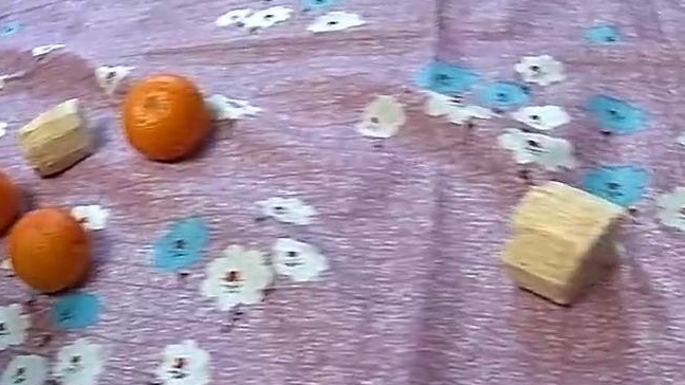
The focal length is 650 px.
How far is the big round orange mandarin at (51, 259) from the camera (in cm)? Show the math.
True size: about 3.2 cm
Opposite edges: (36, 209), (61, 290)
Size in the image = sqrt((61 - 36)^2 + (290 - 209)^2) = 85 px
Distance = focal length * true size / size in the image = 650 * 3.2 / 85 = 24.5 cm
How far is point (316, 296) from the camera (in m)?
0.203
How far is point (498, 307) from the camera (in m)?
0.183
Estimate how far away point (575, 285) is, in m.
0.166
